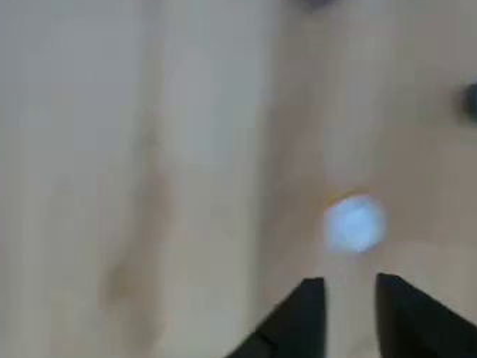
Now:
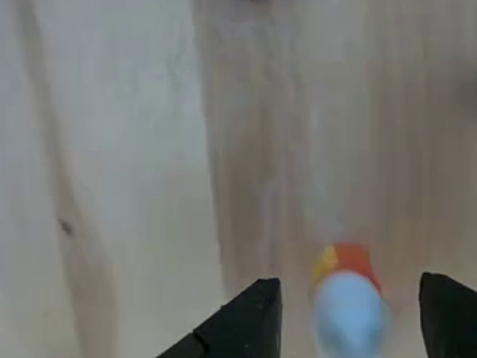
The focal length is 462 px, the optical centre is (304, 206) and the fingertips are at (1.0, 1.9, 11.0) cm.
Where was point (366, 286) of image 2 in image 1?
[365, 201]
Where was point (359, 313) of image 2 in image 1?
[359, 216]
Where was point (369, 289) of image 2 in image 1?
[368, 202]
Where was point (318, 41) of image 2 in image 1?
[353, 49]
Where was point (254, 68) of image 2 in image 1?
[306, 58]
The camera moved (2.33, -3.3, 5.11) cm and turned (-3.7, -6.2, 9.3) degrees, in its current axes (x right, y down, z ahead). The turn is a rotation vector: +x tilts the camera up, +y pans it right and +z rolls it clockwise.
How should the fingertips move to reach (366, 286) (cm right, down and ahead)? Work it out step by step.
In image 1: (365, 201)
Lens distortion: small
With the camera's turn undone = (365, 201) rotated by (3.7, 6.2, -9.3) degrees = (413, 157)
Disparity in y = 157 − 286 = -129 px
Pixels from centre = 157 − 206 = -49 px
Depth = (focal length × move down − pixels from centre × move ahead) / disparity = (462 × (-3.3) − (-49) × 5.11) / (-129) = (-1524.6 − (-250.39)) / (-129) = -1274.21 / (-129) = 9.9 cm
Right of the camera = (x − centre x) × depth / focal length = (366 − 304) × 9.9 / 462 = 1.3 cm
Down from the camera = (y − centre y) × depth / focal length = (286 − 206) × 9.9 / 462 = 1.7 cm
Offset = (right, down, depth) − fingertips = (1.3, 1.7, 9.9) − (1.0, 1.9, 11.0) = (0.3, -0.2, -1.1) cm
Would the fingertips close on that exact spot? yes
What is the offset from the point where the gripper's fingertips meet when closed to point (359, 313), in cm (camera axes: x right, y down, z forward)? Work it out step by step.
In image 1: (359, 216)
Lens distortion: small
With the camera's turn undone = (359, 216) rotated by (3.7, 6.2, -9.3) degrees = (409, 173)
Disparity in y = 173 − 313 = -140 px
Pixels from centre = 173 − 206 = -33 px
Depth = (focal length × move down − pixels from centre × move ahead) / disparity = (462 × (-3.3) − (-33) × 5.11) / (-140) = (-1524.6 − (-168.63)) / (-140) = -1355.97 / (-140) = 9.7 cm
Right of the camera = (x − centre x) × depth / focal length = (359 − 304) × 9.7 / 462 = 1.2 cm
Down from the camera = (y − centre y) × depth / focal length = (313 − 206) × 9.7 / 462 = 2.2 cm
Offset = (right, down, depth) − fingertips = (1.2, 2.2, 9.7) − (1.0, 1.9, 11.0) = (0.2, 0.3, -1.3) cm
Would the fingertips close on that exact spot? yes
